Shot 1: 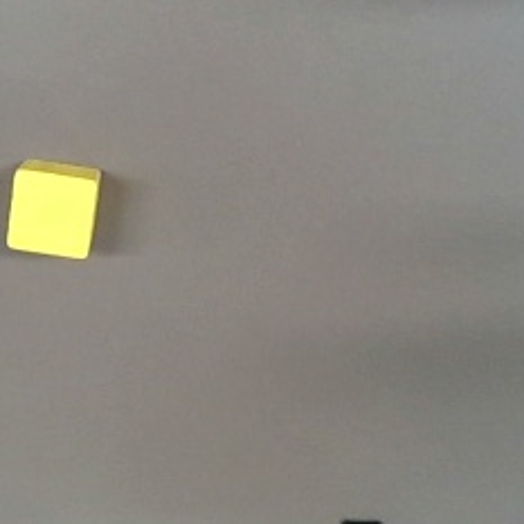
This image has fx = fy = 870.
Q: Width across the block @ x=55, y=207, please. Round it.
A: 2 in.
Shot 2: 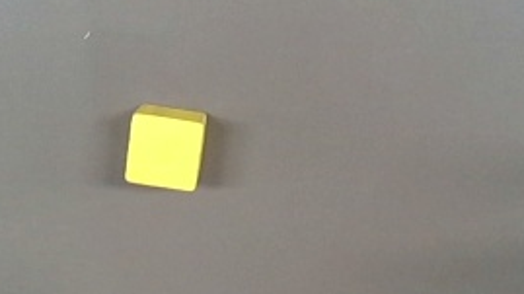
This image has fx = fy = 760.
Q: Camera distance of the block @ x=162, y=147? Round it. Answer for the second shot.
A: 21 in.
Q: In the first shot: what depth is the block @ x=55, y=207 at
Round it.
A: 21 in.
